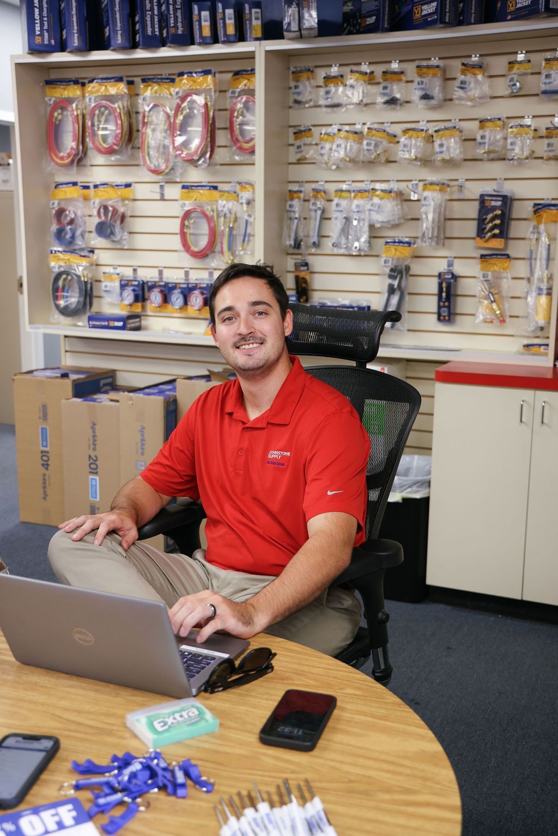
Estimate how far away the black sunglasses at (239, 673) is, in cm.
125.4
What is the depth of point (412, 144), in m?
3.45
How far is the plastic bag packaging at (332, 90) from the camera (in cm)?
359.0
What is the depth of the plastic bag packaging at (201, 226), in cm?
396.1
